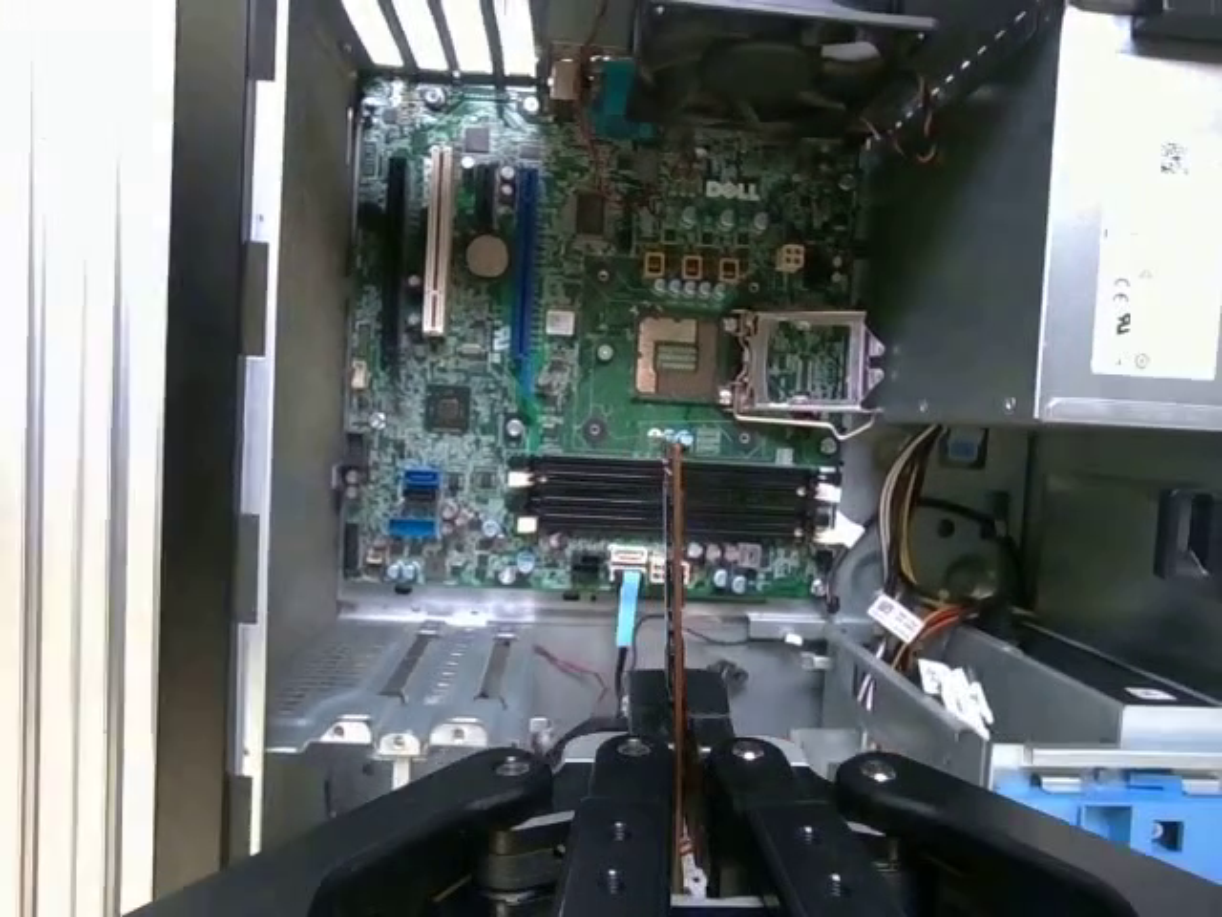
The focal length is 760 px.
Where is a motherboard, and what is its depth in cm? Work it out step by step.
Pixel: (583, 295)
Edges: (349, 331), (860, 363)
Apparent size = sqrt((860 - 349)**2 + (363 - 331)**2) = 512 px
Physical size ~ 24.4 cm
Depth = focal length * physical size / apparent size = 760 * 24.4 / 512 = 36.2 cm
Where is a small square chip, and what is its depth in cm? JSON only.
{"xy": [447, 402], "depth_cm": 36.5}
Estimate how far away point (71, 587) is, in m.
0.377
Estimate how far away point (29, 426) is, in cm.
36.9
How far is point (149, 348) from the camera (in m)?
0.370
